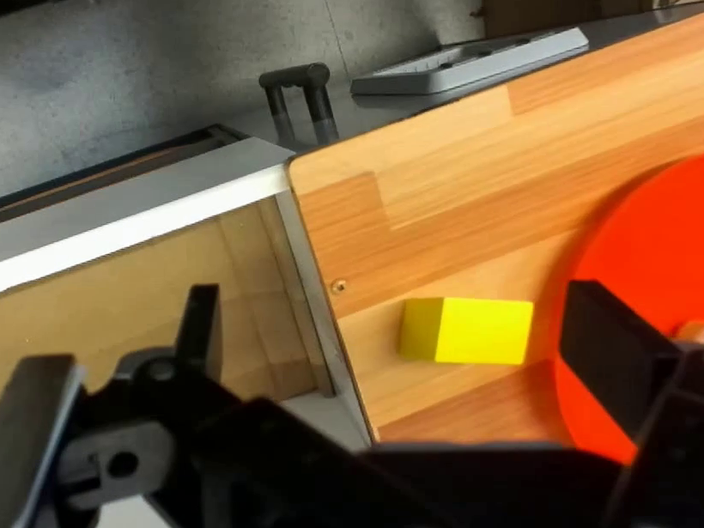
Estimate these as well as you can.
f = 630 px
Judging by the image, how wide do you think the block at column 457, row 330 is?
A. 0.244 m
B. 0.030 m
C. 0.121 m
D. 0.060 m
B.
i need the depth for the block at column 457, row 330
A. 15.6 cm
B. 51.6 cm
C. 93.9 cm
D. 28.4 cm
D.
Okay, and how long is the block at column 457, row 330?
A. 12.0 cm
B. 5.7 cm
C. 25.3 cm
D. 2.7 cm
B.
